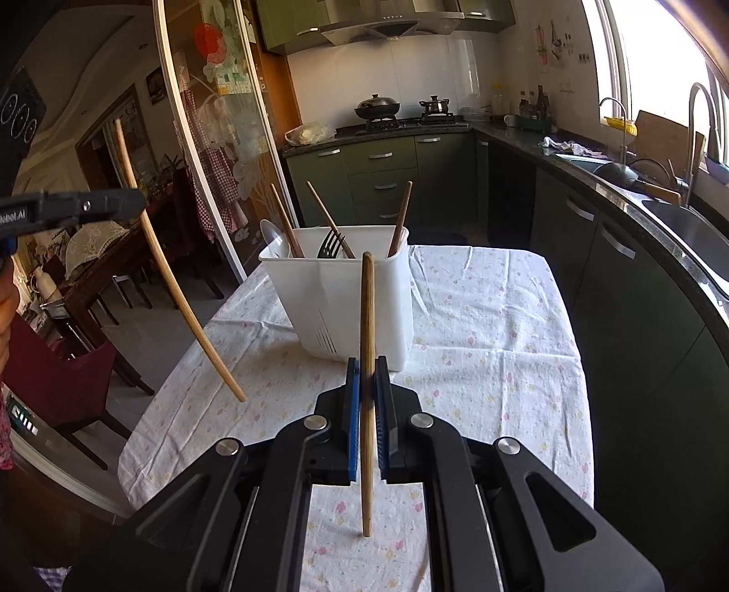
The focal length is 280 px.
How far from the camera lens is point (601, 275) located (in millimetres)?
509

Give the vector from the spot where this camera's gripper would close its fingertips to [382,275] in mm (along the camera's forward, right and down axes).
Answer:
(101, 15, -57)

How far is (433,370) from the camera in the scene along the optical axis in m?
0.310

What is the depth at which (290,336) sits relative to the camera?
406 millimetres

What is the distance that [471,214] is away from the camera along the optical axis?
6.091ft

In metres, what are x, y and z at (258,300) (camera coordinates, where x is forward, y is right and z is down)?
(0.494, -0.191, 0.000)

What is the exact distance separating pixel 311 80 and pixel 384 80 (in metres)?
0.595

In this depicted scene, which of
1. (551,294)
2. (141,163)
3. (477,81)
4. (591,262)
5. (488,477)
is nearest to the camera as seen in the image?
(488,477)

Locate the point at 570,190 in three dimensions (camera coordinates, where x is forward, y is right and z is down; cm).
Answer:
(59.7, 59.9, -31.7)

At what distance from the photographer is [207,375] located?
369 mm

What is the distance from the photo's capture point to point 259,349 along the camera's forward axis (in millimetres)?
397

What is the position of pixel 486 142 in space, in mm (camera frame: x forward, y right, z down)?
(1261, 689, -872)

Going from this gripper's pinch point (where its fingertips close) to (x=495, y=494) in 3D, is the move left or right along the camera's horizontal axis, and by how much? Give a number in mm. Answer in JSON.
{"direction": "right", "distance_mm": 35}

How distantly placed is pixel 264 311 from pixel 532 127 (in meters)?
1.829

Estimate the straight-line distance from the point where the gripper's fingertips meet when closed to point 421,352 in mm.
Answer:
224

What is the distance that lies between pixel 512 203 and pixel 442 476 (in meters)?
1.356

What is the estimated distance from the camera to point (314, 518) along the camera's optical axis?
20.4 cm

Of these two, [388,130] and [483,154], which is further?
[388,130]

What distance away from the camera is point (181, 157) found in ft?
6.985

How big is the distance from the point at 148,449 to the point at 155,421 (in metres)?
0.048

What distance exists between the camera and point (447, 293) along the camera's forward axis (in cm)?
41.5

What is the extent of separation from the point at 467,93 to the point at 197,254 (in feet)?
7.870

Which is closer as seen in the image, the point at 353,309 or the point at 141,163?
the point at 353,309

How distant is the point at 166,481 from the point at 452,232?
2.077 m

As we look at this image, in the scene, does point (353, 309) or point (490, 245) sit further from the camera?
point (490, 245)

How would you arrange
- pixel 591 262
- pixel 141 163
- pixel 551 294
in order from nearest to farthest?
pixel 551 294 → pixel 591 262 → pixel 141 163

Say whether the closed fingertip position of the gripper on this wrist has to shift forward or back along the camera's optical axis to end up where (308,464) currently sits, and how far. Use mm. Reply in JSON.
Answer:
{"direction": "back", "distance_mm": 62}
